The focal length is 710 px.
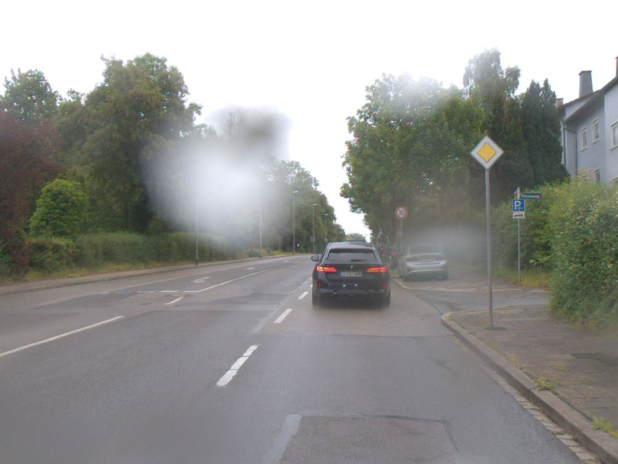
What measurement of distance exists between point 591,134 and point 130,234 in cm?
2850

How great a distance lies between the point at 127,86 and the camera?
48.4 m

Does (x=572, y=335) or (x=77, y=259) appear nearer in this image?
(x=572, y=335)

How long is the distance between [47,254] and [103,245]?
27.5 ft

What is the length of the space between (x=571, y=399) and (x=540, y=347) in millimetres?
2998

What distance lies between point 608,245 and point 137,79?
1569 inches

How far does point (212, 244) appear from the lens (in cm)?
6474

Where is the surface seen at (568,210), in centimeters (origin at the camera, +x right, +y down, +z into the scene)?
(486, -38, 1293)

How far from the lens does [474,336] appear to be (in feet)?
34.7

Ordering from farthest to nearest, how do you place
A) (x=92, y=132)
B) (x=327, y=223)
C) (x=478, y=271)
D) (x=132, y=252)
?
(x=92, y=132) → (x=132, y=252) → (x=478, y=271) → (x=327, y=223)

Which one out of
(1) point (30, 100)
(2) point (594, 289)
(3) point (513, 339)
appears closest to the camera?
(3) point (513, 339)

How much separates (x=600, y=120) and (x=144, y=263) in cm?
2872

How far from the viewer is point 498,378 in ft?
25.5

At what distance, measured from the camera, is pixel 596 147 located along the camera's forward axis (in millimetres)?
39050

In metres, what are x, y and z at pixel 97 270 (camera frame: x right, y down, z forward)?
(-11.09, 1.91, 37.81)

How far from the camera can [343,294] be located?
15926 millimetres

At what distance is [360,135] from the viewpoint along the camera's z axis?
33873 millimetres

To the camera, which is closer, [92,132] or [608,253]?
[608,253]

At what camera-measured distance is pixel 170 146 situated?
46.6 m

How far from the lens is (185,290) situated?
20509 mm

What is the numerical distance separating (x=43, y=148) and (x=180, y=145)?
81.8 feet

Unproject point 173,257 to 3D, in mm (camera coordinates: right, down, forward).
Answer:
(-10212, 1838, 54021)

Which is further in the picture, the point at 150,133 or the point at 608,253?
the point at 150,133
